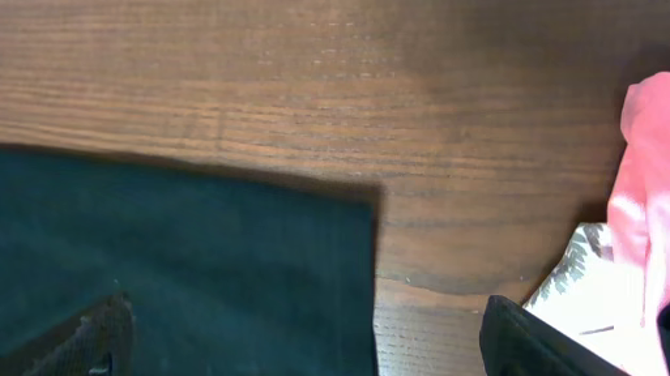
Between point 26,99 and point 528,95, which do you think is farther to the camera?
point 26,99

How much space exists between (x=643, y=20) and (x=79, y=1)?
0.344 m

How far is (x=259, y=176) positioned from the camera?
0.852 feet

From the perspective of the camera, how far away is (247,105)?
0.854 ft

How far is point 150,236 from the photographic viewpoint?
0.895 feet

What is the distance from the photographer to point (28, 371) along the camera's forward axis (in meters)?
0.063

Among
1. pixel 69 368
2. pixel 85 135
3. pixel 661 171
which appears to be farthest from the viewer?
pixel 85 135

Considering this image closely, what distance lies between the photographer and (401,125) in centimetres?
24.5

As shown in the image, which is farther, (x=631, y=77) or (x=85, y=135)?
(x=85, y=135)

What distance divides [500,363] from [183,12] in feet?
0.871

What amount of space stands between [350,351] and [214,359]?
0.087 metres

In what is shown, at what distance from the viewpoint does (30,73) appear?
0.286m

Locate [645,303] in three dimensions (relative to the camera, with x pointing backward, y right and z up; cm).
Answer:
(-19.8, 13.8, -5.1)

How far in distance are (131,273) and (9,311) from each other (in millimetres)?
106

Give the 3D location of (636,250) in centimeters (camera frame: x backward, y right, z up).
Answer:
(-20.1, 13.6, -2.8)

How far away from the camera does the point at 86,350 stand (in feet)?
0.260

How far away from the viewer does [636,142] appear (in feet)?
0.680

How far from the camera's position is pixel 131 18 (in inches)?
10.72

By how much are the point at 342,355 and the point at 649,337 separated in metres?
0.149

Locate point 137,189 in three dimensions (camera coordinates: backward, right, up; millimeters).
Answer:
(-274, -131, -1)

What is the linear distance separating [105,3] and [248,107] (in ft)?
0.427

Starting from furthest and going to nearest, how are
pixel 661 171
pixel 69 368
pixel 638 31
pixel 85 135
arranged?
pixel 85 135, pixel 638 31, pixel 661 171, pixel 69 368

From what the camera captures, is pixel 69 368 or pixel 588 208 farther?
pixel 588 208
